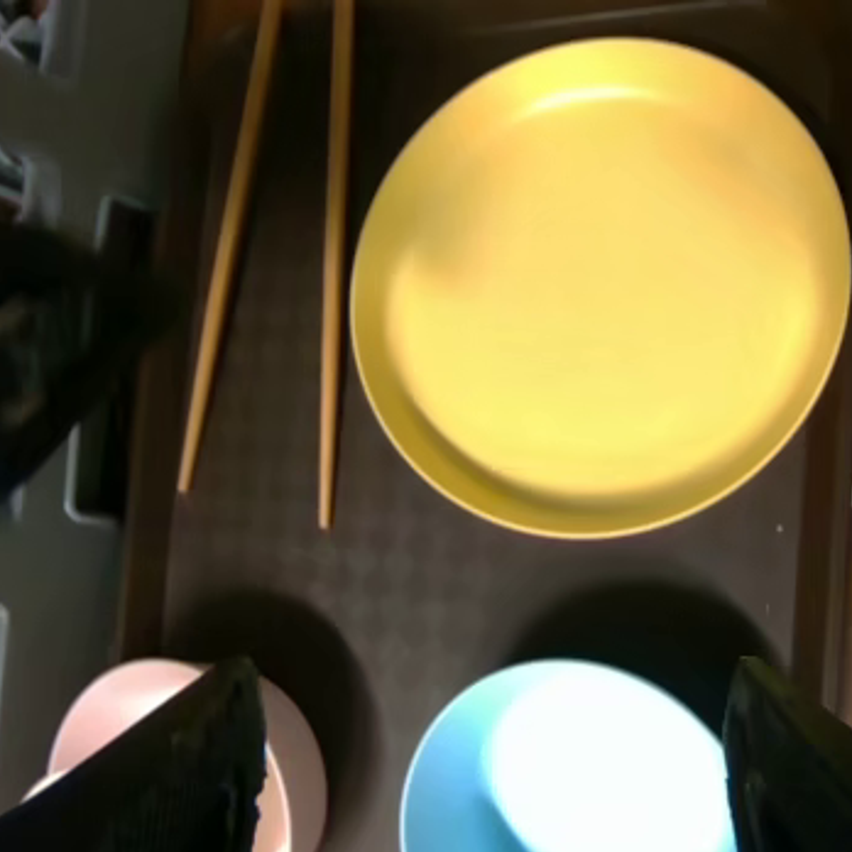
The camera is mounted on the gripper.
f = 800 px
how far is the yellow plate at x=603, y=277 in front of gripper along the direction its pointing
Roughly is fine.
about 23 centimetres
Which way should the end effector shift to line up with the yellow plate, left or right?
right
